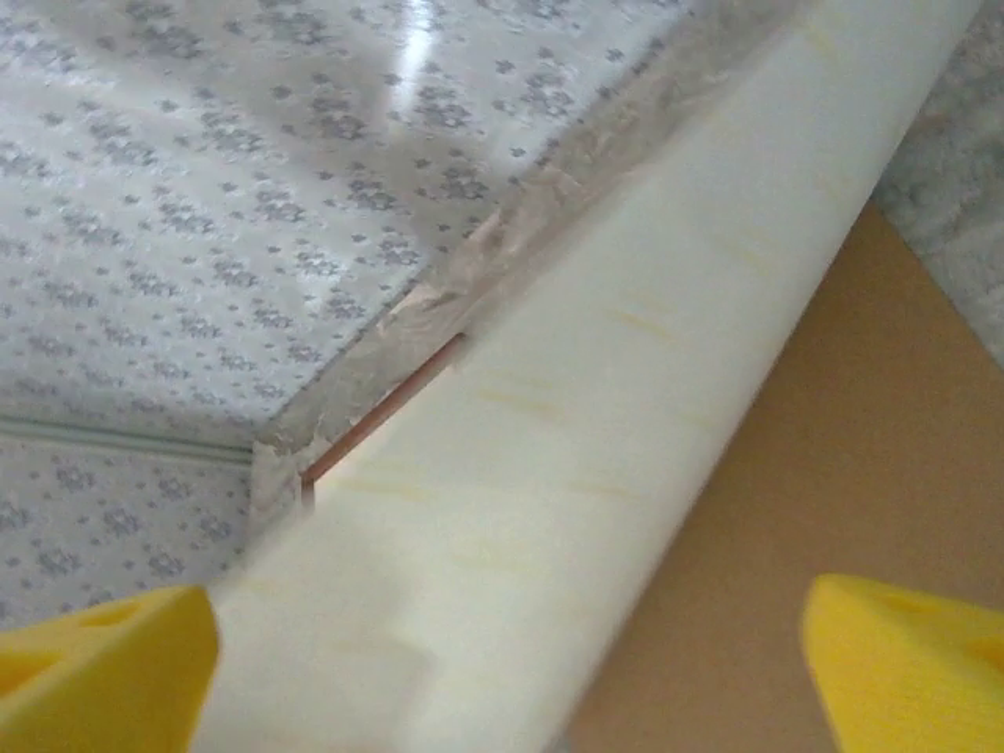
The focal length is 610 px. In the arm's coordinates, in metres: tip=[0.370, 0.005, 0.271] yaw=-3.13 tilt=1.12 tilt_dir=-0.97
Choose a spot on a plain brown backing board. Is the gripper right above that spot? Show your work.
Plain brown backing board: pixel (863, 463)
Where the gripper would land: (988, 618)
Gap right in the image ≈ -0.030 m
Gap up in the image ≈ 0.071 m
Image right, in the arm's axes = (cos(yaw), sin(yaw)) = (cos(-3.13), sin(-3.13)) = (-1.000, -0.012)
Image up, in the arm's axes = (-sin(yaw), cos(yaw)) = (0.012, -1.000)
Move = gap right × image right + gap up × image up = -0.030 × (-1.000, -0.012) + 0.071 × (0.012, -1.000) = (0.031, -0.071) m
Goal = tip + move = (0.370, 0.005) + (0.031, -0.071) = (0.401, -0.066) m
Length of the move = √(0.031² + (-0.071)²) = 0.077 m
Lined up (within 0.02 m)? 0.077 ≥ 0.02, so no
